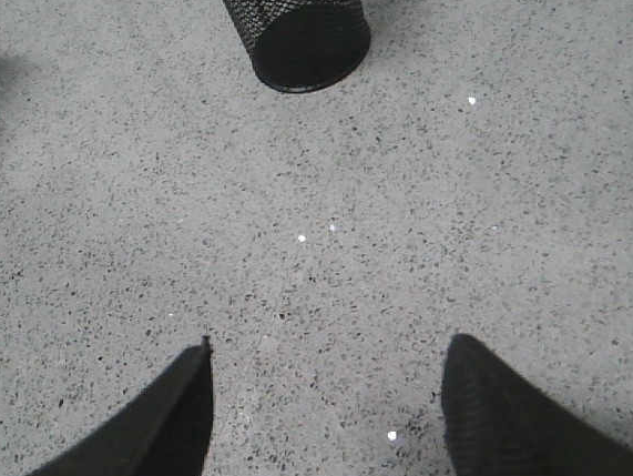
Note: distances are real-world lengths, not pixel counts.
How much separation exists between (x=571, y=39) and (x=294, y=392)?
257mm

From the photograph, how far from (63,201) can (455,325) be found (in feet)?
0.841

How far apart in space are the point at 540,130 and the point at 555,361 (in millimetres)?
128

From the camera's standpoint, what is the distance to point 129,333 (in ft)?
0.964

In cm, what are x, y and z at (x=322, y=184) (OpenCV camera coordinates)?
(0.3, -3.1, 31.1)

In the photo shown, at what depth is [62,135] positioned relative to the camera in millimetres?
386

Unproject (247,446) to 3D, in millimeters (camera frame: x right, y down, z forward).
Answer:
(-31, 94, 249)

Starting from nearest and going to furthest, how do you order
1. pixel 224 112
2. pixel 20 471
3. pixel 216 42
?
pixel 20 471
pixel 224 112
pixel 216 42

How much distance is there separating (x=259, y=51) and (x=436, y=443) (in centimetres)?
24.5

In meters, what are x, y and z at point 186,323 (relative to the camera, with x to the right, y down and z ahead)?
(-0.068, 0.045, 0.288)

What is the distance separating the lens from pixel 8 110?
0.415 m

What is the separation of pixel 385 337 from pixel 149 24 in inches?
12.46

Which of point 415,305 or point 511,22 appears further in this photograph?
point 511,22

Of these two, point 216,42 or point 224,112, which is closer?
point 224,112

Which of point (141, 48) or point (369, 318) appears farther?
point (141, 48)

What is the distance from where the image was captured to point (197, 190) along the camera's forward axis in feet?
1.088

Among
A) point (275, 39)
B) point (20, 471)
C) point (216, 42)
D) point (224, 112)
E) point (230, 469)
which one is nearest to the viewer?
point (230, 469)

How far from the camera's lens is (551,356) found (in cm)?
23.6

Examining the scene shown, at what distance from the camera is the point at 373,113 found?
329mm

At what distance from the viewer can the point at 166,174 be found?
0.344m

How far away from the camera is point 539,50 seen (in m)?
0.322

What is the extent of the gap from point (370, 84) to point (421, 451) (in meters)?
0.217

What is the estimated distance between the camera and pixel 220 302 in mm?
289
